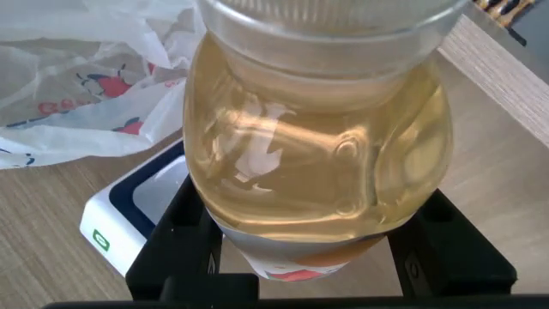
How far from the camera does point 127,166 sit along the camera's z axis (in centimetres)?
28.0

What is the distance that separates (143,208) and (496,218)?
38.6cm

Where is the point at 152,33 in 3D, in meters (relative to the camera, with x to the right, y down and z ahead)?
(-0.133, -0.131, 0.307)

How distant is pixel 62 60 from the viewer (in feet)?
0.99

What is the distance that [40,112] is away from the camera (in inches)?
10.37

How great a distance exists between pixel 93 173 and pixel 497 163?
427 millimetres

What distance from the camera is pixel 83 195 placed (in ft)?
0.82

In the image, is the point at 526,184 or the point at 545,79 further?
the point at 526,184

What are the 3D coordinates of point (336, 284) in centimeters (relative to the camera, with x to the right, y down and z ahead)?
(7.3, 15.2, 32.0)

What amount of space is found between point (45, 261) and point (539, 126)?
34.9 centimetres

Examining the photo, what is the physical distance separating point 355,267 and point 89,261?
283 mm

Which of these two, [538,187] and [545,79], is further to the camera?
[538,187]

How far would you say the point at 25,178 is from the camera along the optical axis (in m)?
0.24

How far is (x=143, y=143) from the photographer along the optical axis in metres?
0.21

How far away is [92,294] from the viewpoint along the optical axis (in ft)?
0.70

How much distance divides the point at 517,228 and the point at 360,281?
19.1cm

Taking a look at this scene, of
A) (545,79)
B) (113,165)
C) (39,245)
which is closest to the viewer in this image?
(545,79)

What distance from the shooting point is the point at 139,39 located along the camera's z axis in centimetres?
30.8

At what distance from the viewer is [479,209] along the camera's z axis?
33.9 centimetres

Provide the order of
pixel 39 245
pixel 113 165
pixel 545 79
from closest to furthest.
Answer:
1. pixel 545 79
2. pixel 39 245
3. pixel 113 165

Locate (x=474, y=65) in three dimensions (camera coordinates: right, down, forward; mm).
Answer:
(123, -53, 169)

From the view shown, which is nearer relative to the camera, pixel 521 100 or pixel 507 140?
pixel 521 100

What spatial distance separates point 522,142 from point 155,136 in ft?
1.21
